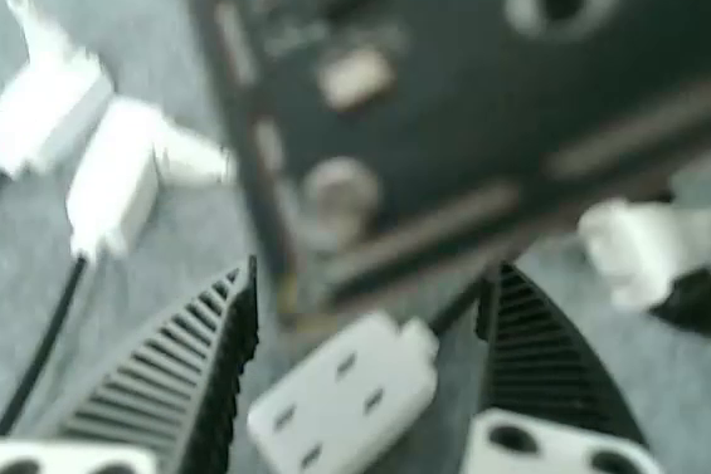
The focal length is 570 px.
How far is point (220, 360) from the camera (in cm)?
9.4
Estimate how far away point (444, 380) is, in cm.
17.5
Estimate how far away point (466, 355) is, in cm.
17.8
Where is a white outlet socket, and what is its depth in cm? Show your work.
Pixel: (341, 396)
Edge pixels: (312, 354), (389, 446)
Apparent size = √((389 - 312)² + (446 - 354)²) = 120 px
Physical size ≈ 3.2 cm
Distance = focal length · physical size / apparent size = 570 · 3.2 / 120 = 15.2 cm
